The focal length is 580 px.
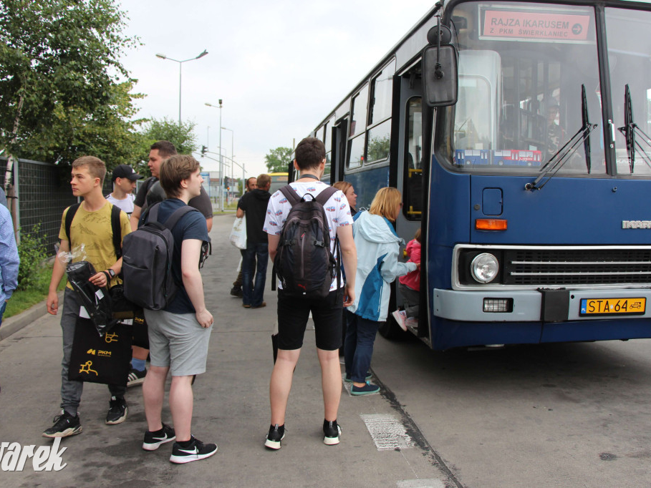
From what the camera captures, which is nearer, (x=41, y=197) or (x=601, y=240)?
(x=601, y=240)

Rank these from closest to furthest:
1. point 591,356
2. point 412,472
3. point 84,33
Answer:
point 412,472 → point 591,356 → point 84,33

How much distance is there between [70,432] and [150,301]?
1309mm

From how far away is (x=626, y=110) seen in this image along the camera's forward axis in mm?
4472

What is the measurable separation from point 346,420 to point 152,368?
4.72 feet

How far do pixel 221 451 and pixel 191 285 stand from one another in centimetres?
113

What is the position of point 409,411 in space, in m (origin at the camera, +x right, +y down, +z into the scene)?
(0.62, 1.24, 4.31)

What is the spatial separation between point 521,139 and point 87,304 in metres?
3.28

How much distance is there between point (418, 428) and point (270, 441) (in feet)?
3.42

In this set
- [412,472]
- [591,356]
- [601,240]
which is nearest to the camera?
[412,472]

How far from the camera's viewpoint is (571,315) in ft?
13.9

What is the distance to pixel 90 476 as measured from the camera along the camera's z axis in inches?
129

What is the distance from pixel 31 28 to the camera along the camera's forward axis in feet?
32.7

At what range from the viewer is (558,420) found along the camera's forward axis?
163 inches

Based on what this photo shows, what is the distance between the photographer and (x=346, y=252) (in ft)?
11.8

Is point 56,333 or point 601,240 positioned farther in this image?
point 56,333

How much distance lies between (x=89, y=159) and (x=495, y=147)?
2916 millimetres

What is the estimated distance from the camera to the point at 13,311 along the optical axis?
7281 mm

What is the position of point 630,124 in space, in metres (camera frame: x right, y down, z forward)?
(2.33, -0.92, 4.47)

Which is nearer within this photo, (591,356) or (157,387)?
(157,387)

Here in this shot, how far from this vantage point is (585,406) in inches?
175

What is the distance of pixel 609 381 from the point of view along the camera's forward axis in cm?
504

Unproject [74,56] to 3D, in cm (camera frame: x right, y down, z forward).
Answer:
(-453, -339, 1041)
